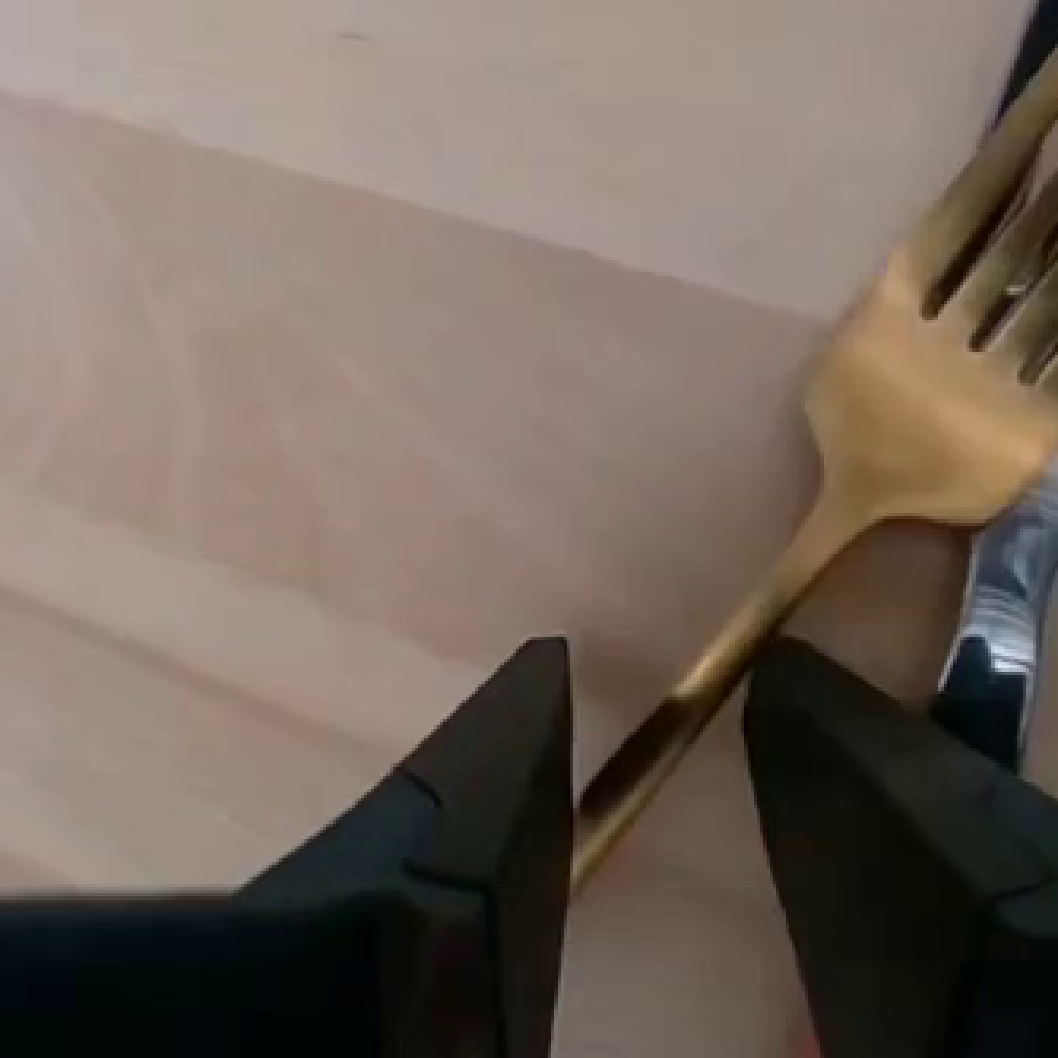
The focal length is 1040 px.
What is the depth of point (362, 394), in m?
0.119
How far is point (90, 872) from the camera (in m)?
0.130
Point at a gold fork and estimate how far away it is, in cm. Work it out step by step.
Location: (967, 372)
Edge pixels: (821, 361), (1014, 500)
Apparent span = sqrt((1014 - 821)**2 + (500 - 361)**2) = 238 px
True span ~ 2.3 cm
Distance from the camera = focal length * true span / apparent span = 1040 * 2.3 / 238 = 10.1 cm
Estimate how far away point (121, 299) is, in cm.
12.6
